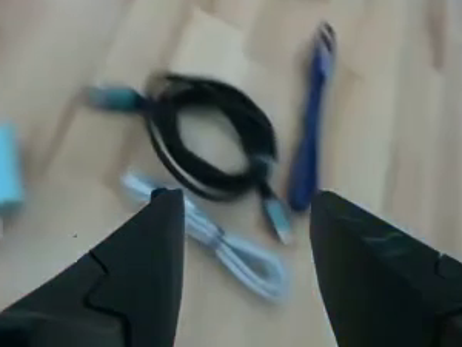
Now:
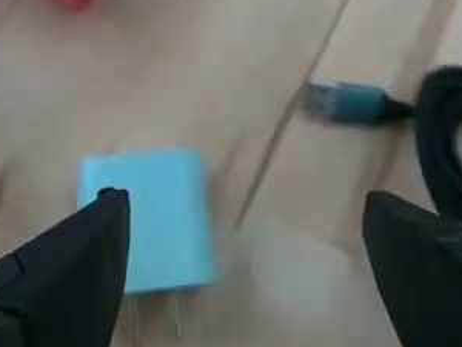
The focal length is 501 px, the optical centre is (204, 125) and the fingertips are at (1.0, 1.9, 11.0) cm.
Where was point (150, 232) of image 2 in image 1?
out of view
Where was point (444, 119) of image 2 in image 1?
[167, 104]
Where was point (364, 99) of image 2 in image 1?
[121, 95]
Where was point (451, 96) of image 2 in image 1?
[173, 91]
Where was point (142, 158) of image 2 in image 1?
out of view
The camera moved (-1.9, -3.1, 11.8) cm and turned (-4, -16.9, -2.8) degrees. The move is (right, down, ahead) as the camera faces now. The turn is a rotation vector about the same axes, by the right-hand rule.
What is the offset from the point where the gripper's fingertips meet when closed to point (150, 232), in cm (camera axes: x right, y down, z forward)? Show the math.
Match in image 1: out of view, so can't triangulate
Depth ≈ 15.1 cm
Right of the camera = (x − centre x) × depth / focal length = (150 − 204) × 15.1 / 501 = -1.6 cm
Down from the camera = (y − centre y) × depth / focal length = (232 − 125) × 15.1 / 501 = 3.2 cm
From the fingertips = (right, down, depth) − fingertips = (-1.6, 3.2, 15.1) − (1.0, 1.9, 11.0) = (-2.6, 1.3, 4.1) cm
If I closed now, would that point be between the fingertips? no
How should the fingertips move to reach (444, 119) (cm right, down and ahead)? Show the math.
Match in image 1: (167, 104)
Lens distortion: small
With the camera's turn undone = (167, 104) rotated by (4, 16.9, 2.8) degrees = (319, 70)
Disparity in x = 319 − 444 = -125 px
Pixels from centre = 319 − 204 = 115 px
Depth = (focal length × move right − pixels from centre × move ahead) / disparity = (501 × (-1.9) − 115 × 11.8) / (-125) = (-951.9 − 1357) / (-125) = -2308.9 / (-125) = 18.5 cm
Right of the camera = (x − centre x) × depth / focal length = (444 − 204) × 18.5 / 501 = 8.9 cm
Down from the camera = (y − centre y) × depth / focal length = (119 − 125) × 18.5 / 501 = -0.2 cm
From the fingertips = (right, down, depth) − fingertips = (8.9, -0.2, 18.5) − (1.0, 1.9, 11.0) = (7.9, -2.1, 7.5) cm
If I closed now, would that point be between the fingertips? no
